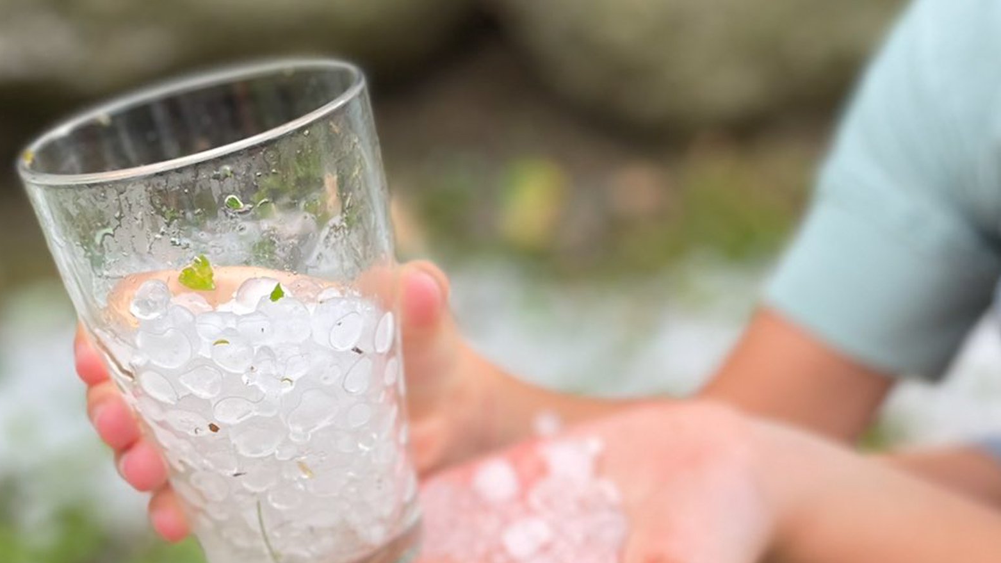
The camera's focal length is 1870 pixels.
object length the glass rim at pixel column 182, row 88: 8.8 cm
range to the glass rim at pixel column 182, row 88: 47.5 cm
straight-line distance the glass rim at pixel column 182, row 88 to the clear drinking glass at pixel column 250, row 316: 9.2 cm
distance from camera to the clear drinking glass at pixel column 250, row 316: 40.8 cm
